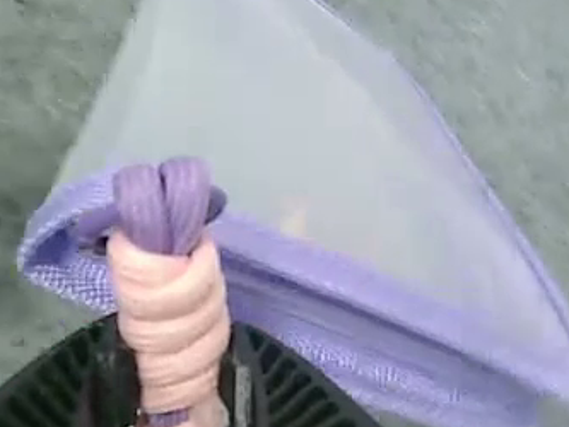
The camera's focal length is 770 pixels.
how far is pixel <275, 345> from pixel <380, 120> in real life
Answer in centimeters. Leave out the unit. 20.2
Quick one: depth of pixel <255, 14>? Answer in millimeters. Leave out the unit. 326
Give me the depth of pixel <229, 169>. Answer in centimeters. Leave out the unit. 26.8
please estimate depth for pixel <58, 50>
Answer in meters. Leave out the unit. 0.289
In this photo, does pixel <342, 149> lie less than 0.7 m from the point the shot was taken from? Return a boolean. True
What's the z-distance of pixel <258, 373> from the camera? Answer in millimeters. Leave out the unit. 115
